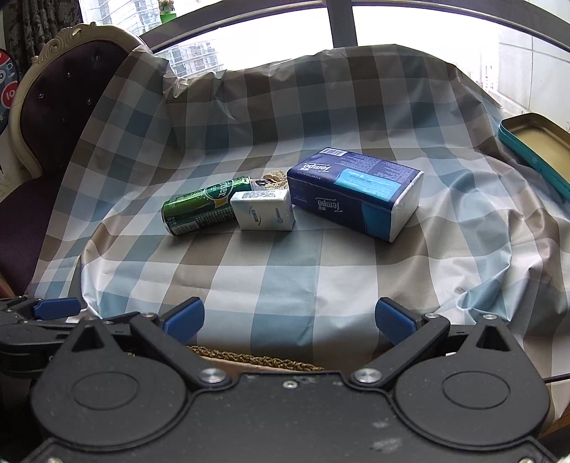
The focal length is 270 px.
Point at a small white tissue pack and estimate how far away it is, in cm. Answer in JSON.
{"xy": [264, 210], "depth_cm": 32.8}
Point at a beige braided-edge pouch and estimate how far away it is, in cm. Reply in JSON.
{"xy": [249, 362], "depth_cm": 21.8}
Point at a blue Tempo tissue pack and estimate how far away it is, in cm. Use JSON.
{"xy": [356, 191], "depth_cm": 29.0}
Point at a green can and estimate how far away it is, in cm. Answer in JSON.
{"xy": [203, 208], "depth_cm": 35.8}
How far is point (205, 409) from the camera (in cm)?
4.4
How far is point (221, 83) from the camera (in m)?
0.565
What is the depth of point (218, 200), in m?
0.359
